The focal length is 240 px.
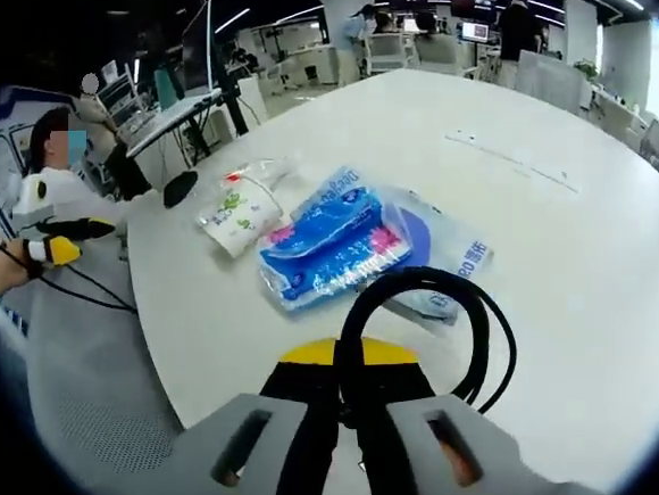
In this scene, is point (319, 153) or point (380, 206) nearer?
point (380, 206)

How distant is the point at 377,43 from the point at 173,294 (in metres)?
3.087

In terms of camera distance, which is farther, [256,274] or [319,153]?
[319,153]

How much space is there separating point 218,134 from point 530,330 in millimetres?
2129

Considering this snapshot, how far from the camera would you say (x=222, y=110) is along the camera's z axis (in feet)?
5.046

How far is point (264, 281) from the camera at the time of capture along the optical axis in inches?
9.97

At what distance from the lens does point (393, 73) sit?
776mm

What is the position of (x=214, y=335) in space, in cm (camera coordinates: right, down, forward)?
(-12.2, 9.3, 22.0)

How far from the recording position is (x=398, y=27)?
191.1 cm

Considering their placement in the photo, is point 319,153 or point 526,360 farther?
point 319,153

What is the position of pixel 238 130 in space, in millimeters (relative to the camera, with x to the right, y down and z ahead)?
(-296, -366, 659)

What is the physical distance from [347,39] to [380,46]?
52.9cm

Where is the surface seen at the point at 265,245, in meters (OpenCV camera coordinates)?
(-0.070, -0.002, 0.257)

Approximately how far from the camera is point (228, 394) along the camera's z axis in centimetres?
17.8

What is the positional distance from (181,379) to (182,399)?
23 mm

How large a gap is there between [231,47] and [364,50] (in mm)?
3072

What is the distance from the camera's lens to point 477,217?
0.245 meters

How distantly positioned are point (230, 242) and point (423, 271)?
8.15 inches

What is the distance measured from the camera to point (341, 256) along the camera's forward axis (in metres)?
0.228

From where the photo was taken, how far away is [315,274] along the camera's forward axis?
224mm

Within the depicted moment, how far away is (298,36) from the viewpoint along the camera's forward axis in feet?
11.469

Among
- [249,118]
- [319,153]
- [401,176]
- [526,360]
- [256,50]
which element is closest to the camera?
[526,360]

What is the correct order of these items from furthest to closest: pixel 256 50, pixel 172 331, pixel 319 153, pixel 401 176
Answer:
pixel 256 50
pixel 319 153
pixel 401 176
pixel 172 331
